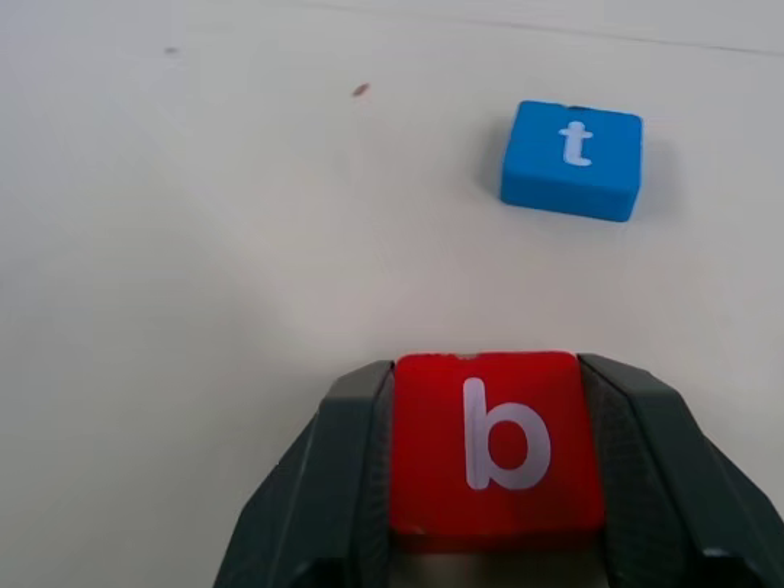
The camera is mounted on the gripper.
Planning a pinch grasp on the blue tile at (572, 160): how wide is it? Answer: 3.1 centimeters
